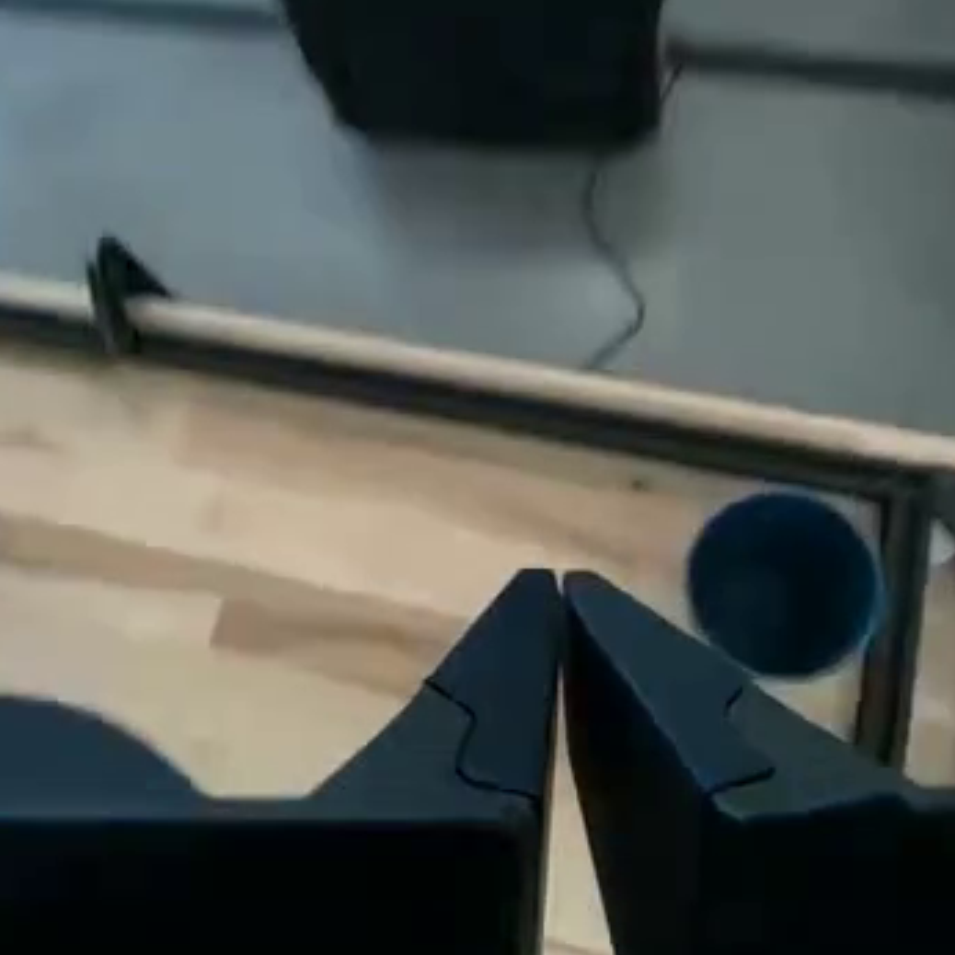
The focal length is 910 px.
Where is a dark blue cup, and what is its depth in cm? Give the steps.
Pixel: (785, 569)
Edges: (688, 583), (881, 583)
Apparent size = 881 - 688 = 193 px
Actual size ≈ 8.8 cm
Distance = focal length * actual size / apparent size = 910 * 8.8 / 193 = 41.5 cm
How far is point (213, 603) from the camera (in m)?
0.501
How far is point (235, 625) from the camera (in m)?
0.496
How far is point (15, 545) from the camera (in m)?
0.526
